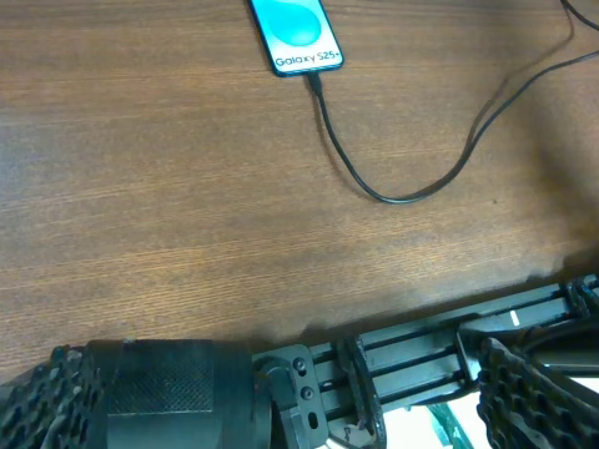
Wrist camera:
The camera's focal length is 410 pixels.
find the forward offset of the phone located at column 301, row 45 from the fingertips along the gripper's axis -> approximately 37.0 centimetres
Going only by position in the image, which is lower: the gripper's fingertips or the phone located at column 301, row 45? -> the gripper's fingertips
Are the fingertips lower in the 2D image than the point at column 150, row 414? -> no
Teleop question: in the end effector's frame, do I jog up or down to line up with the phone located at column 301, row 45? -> up
